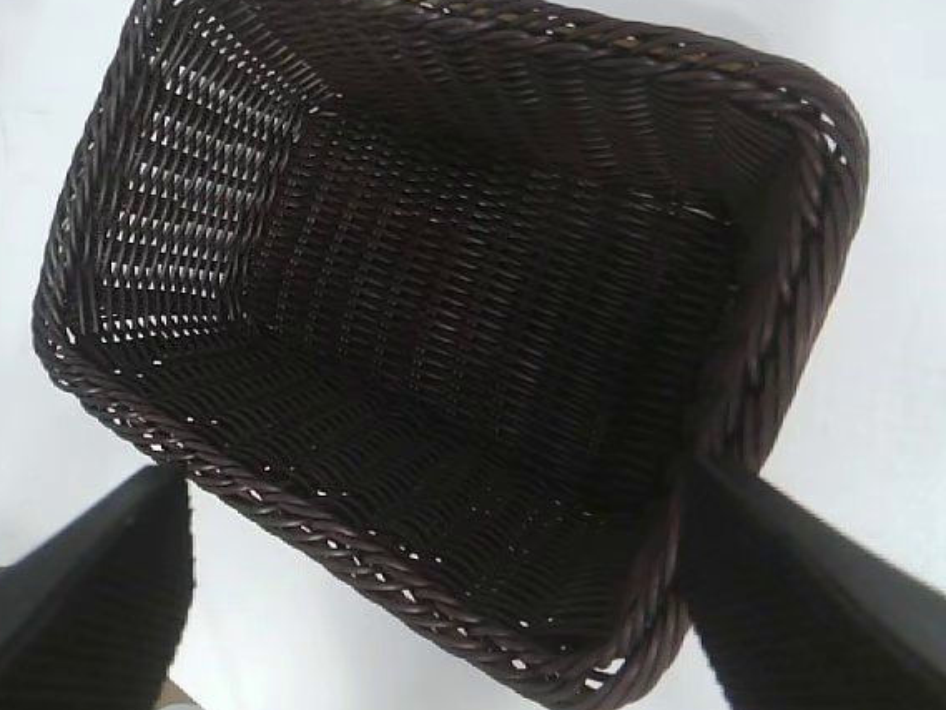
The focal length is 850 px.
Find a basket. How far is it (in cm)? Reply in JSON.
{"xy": [426, 263], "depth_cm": 38.0}
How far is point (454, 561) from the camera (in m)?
0.272
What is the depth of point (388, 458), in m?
0.332
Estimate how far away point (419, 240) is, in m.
0.384
